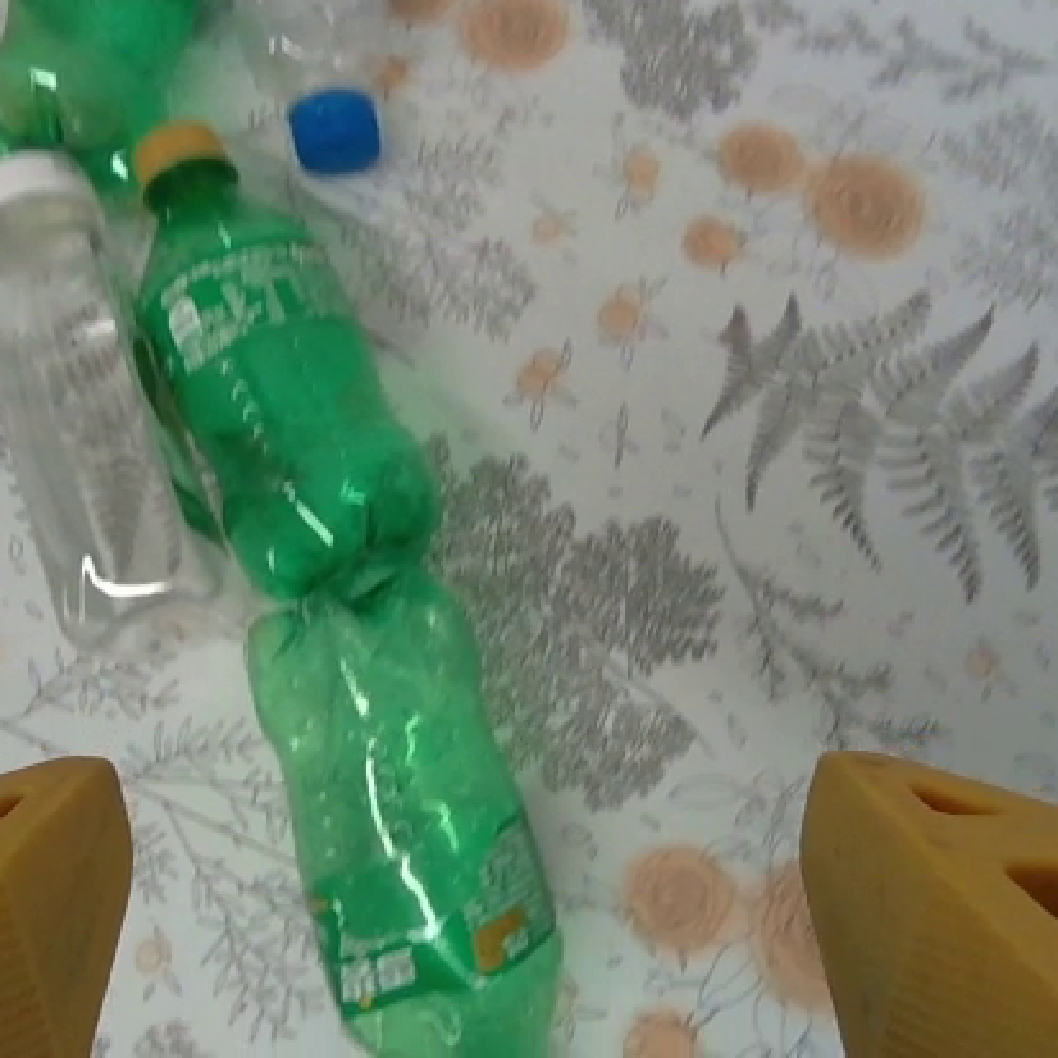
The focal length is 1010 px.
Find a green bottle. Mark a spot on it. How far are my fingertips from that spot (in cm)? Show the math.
Where the fingertips would meet: at (467, 808), depth: about 9.4 cm
Green bottle: at (434, 910), depth: about 23.8 cm
Ahead = object depth - fingertip depth = 23.8 - 9.4 = 14.4 cm
Right of the fingertips: about -0.7 cm
Down from the fingertips: about 7.7 cm
Distance = sqrt(ahead^2 + right^2 + down^2) = sqrt(14.4^2 + (-0.7)^2 + 7.7^2) = 16.3 cm
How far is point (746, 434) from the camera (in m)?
0.331
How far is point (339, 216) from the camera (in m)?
0.363
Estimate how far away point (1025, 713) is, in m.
0.301
